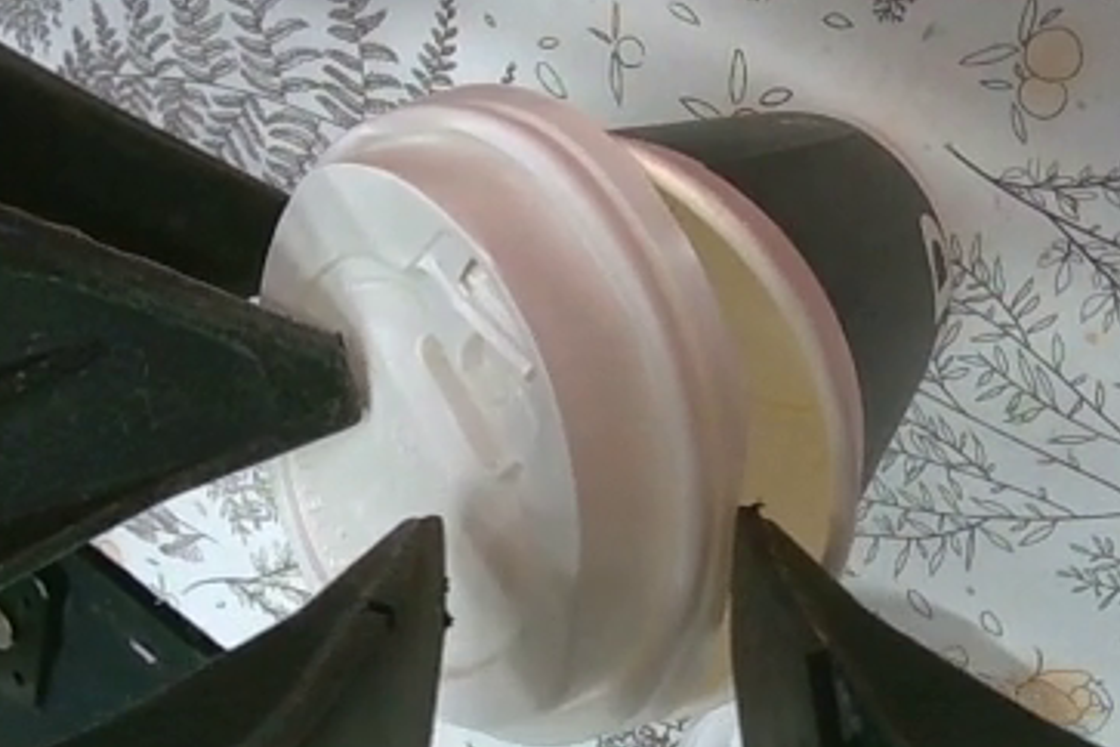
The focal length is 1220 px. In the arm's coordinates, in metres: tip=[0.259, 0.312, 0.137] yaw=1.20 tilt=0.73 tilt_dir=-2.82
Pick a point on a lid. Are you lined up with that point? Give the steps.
Lid: at (516, 294)
Going straight down, the gripper lands at: (585, 543)
Gap right in the image ≈ -0.002 m
Gap up in the image ≈ 0.033 m
Image right, in the arm's axes = (cos(yaw), sin(yaw)) = (cos(1.20), sin(1.20)) = (0.362, 0.932)
Image up, in the arm's axes = (-sin(yaw), cos(yaw)) = (-0.932, 0.362)
Move = gap right × image right + gap up × image up = -0.002 × (0.362, 0.932) + 0.033 × (-0.932, 0.362) = (-0.031, 0.010) m
Target = tip + move = (0.259, 0.312) + (-0.031, 0.010) = (0.228, 0.322) m
Distance to move = √((-0.031)² + 0.010²) = 0.033 m
Lined up (within 0.02 m)? 0.033 ≥ 0.02, so no
